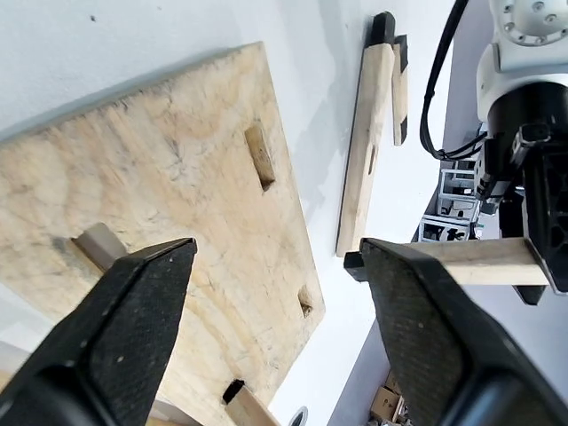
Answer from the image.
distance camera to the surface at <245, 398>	188 mm
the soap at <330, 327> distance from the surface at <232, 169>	can't see any soap
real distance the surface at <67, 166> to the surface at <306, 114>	174 mm
